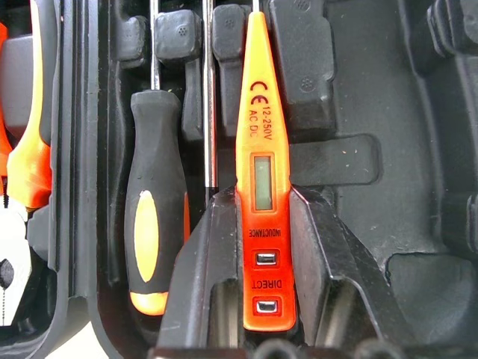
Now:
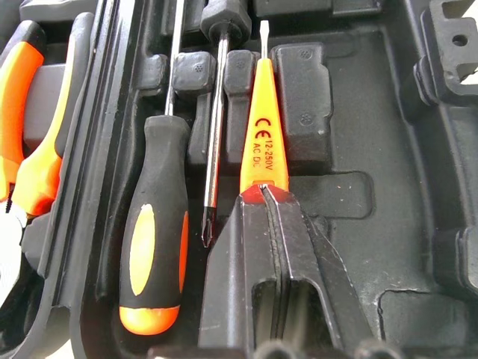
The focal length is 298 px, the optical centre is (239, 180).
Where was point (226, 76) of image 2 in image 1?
[215, 39]
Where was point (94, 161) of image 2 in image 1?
[84, 147]
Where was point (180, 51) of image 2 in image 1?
[159, 10]
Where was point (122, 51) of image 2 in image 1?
[94, 17]
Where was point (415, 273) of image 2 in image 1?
[423, 235]
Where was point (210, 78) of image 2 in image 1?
[197, 41]
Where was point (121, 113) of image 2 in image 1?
[104, 91]
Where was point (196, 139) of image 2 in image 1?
[189, 113]
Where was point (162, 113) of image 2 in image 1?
[148, 86]
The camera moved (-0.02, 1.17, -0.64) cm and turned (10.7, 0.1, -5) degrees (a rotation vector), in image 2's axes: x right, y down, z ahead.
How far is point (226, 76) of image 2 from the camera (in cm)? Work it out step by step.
In image 1: (215, 39)
Lens distortion: small
Without the rotation = (215, 39) rotated by (-10.7, -0.1, 5) degrees = (225, 101)
Disparity in y = 101 - 76 = 25 px
Pixels from centre = 101 - 180 = -79 px
Depth = (focal length * move down - pixels from centre * move ahead) / disparity = (298 * 1.17 - (-79) * (-0.64)) / 25 = (348.66 - 50.56) / 25 = 298.1 / 25 = 11.9 cm
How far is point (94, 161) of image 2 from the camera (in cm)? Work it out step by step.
In image 1: (84, 147)
Lens distortion: small
Without the rotation = (84, 147) rotated by (-10.7, -0.1, 5) degrees = (86, 189)
Disparity in y = 189 - 161 = 28 px
Pixels from centre = 189 - 180 = 9 px
Depth = (focal length * move down - pixels from centre * move ahead) / disparity = (298 * 1.17 - 9 * (-0.64)) / 28 = (348.66 - (-5.76)) / 28 = 354.42 / 28 = 12.7 cm
